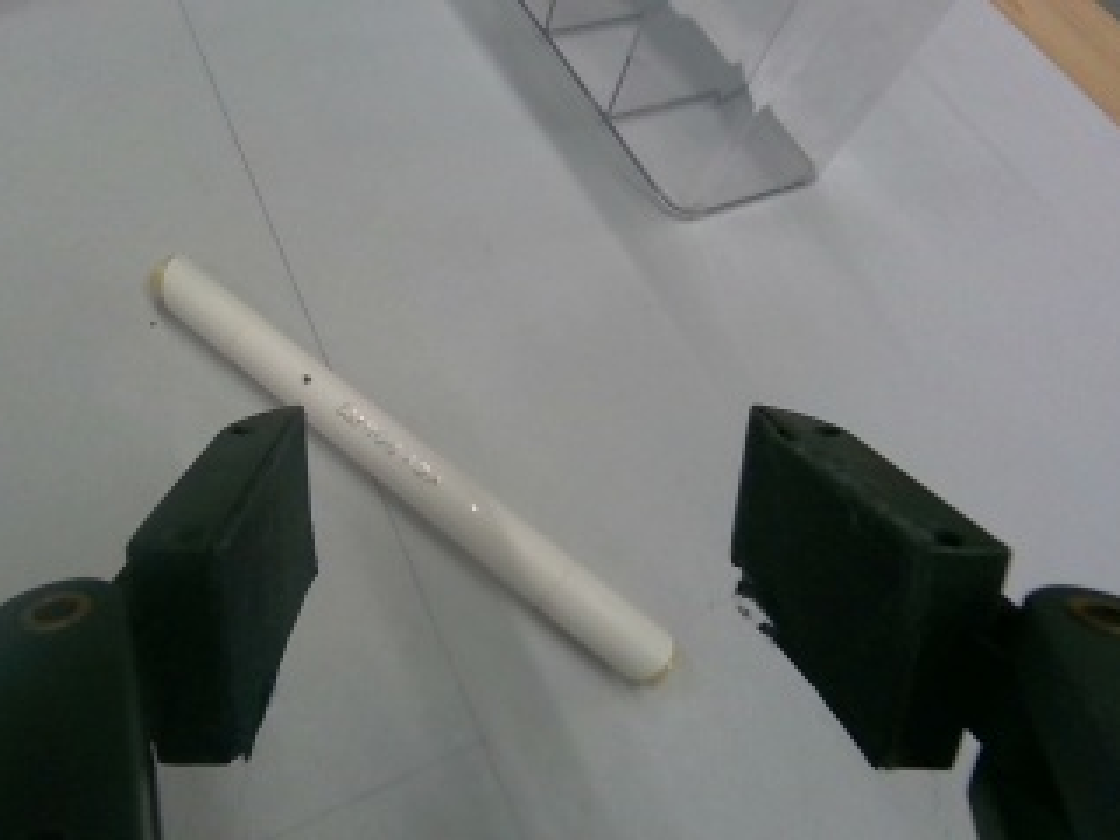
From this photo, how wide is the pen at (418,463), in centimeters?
Looks like 1.3 cm.
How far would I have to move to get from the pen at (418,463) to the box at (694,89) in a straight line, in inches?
4.8 in
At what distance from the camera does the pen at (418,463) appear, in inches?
The depth is 6.5 in.
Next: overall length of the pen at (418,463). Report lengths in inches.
around 5.7 in
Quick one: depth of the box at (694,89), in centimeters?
Estimated at 19.6 cm.
